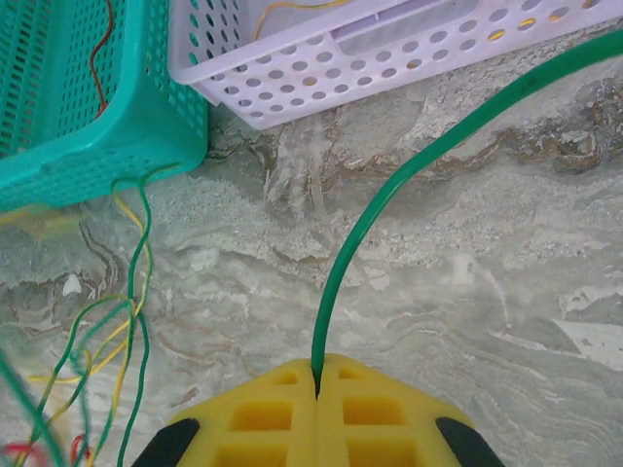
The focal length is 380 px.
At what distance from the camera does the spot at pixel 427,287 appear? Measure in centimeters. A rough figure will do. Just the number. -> 21
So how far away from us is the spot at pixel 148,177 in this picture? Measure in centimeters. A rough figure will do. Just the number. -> 29
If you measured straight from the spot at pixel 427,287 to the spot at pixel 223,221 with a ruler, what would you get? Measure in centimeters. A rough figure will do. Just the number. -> 15
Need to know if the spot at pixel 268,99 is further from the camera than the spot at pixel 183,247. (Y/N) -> N
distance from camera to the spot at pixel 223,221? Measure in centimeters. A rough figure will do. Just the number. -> 27
